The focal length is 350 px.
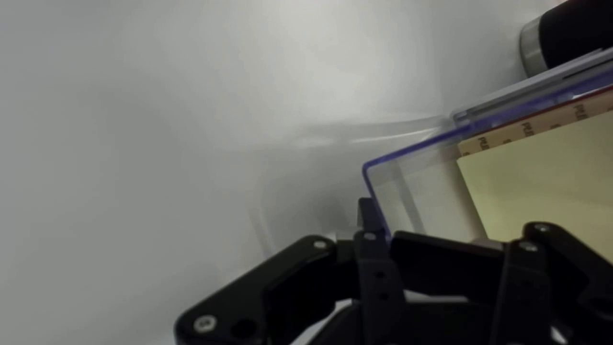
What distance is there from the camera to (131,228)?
132 mm

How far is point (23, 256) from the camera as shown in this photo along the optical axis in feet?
0.38

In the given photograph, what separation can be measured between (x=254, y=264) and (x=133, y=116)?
7.8 centimetres

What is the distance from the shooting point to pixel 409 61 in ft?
0.72

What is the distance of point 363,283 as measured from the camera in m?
0.09

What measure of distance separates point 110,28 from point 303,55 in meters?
0.09

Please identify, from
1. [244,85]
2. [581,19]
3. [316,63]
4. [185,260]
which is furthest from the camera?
[581,19]

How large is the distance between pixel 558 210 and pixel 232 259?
0.15 meters

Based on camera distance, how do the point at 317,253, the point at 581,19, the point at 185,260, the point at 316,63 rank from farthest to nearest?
the point at 581,19 → the point at 316,63 → the point at 185,260 → the point at 317,253

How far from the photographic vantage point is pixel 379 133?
0.647 ft

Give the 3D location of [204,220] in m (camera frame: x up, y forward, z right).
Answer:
(-0.019, 0.145, -0.043)

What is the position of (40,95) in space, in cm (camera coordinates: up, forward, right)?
(2.8, 12.6, -9.6)

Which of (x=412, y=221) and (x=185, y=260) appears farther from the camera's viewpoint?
(x=412, y=221)

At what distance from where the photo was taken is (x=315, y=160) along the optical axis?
17.5 centimetres

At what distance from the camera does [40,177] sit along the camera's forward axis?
0.12 m

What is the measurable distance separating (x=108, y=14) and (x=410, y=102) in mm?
161

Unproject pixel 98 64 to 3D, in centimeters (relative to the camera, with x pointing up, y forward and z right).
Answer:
(4.3, 13.7, -8.1)

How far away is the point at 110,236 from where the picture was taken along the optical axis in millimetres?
128

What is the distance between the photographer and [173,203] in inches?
5.53

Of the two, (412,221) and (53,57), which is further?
(412,221)

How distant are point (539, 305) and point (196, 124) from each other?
134mm

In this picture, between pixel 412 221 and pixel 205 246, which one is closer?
pixel 205 246

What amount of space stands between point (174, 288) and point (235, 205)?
0.04m
